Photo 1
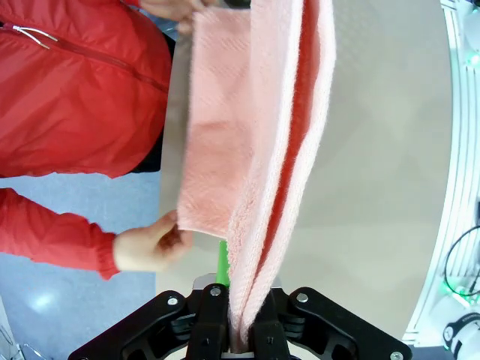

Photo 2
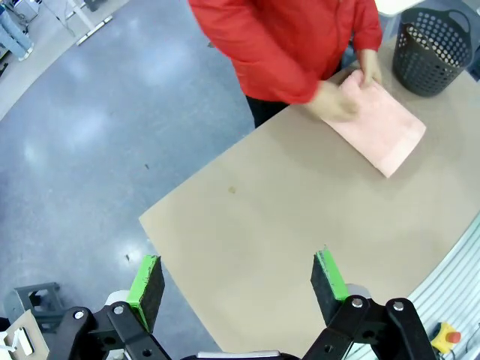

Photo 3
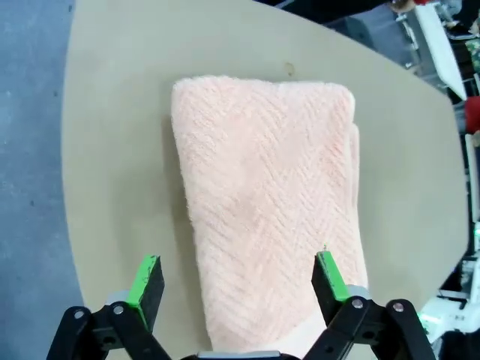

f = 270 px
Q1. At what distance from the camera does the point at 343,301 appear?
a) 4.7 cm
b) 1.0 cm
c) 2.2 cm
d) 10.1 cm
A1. d

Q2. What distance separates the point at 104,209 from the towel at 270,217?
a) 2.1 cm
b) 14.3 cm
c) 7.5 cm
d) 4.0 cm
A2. b

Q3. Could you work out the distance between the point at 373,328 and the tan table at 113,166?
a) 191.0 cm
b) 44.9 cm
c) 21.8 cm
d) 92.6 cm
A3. c

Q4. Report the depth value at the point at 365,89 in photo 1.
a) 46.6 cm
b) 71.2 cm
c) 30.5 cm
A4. a

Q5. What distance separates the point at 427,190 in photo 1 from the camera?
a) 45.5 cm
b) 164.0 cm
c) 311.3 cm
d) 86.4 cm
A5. a

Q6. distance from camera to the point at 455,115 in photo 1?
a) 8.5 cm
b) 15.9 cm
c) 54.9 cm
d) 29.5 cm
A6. c

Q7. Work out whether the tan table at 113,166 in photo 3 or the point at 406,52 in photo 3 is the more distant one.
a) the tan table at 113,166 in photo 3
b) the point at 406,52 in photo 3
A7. b

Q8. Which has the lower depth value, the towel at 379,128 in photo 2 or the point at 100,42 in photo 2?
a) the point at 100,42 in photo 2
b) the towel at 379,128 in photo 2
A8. b

